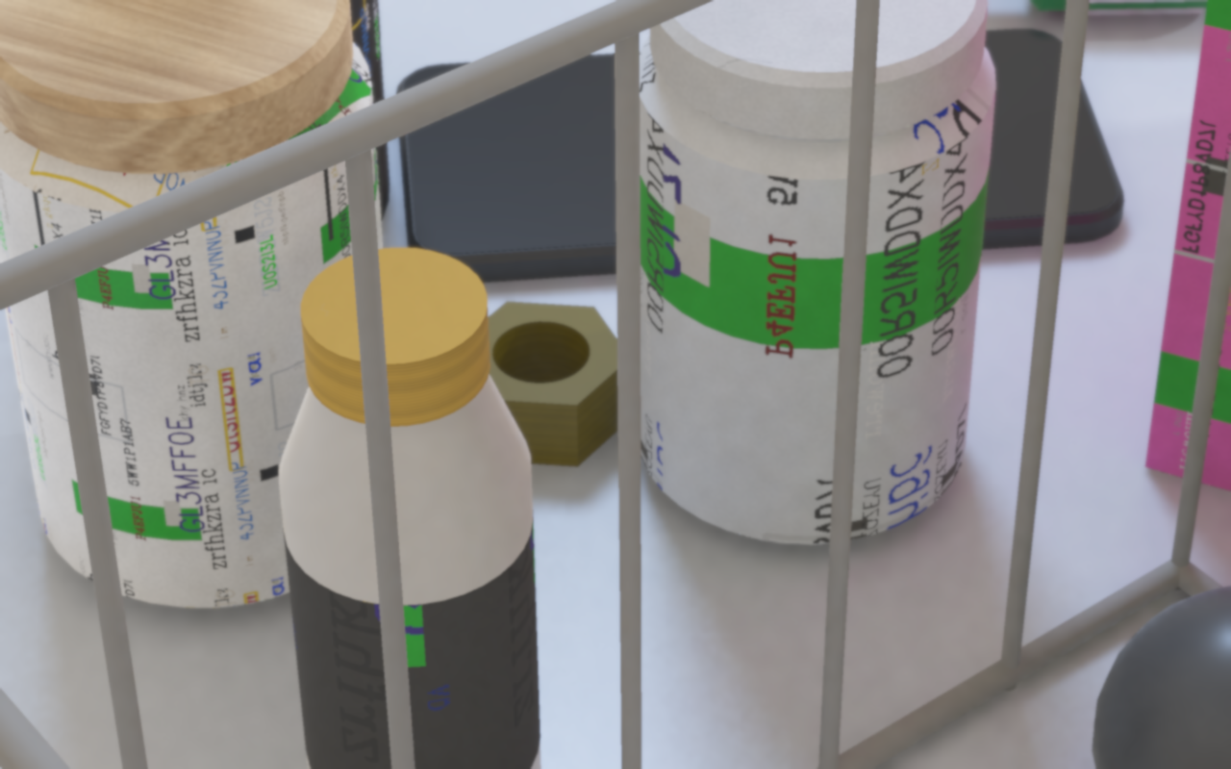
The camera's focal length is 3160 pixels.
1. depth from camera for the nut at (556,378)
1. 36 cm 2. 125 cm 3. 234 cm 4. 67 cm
4
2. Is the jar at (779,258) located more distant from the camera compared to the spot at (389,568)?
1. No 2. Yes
2
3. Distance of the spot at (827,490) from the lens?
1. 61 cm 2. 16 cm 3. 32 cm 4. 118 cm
1
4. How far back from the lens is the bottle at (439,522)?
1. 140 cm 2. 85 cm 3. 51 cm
3
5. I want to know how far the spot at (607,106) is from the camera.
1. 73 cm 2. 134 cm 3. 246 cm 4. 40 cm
1
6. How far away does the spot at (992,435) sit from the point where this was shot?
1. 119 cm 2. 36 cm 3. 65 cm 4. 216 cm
3
